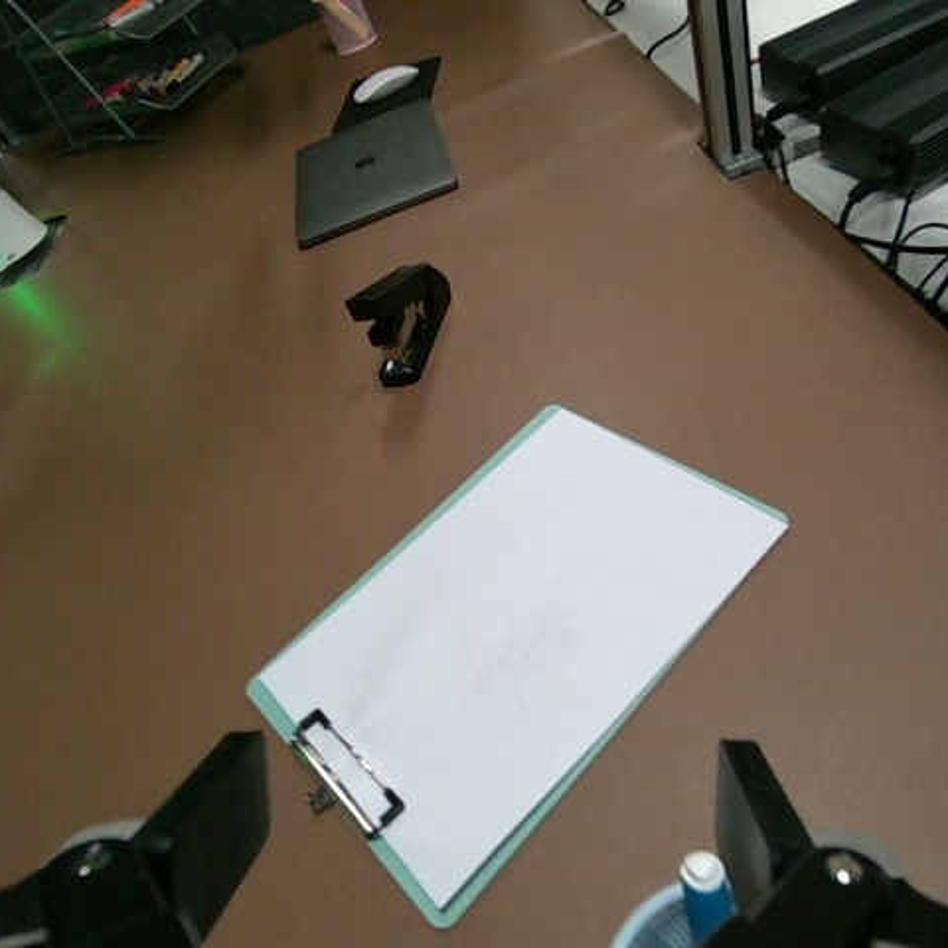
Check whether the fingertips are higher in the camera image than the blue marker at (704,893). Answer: Yes.
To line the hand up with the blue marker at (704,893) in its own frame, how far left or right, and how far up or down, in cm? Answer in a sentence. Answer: It's 6.5 cm right and 9.4 cm down in the gripper's frame.
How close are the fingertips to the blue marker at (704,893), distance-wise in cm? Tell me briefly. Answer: About 14.2 cm from the blue marker at (704,893).
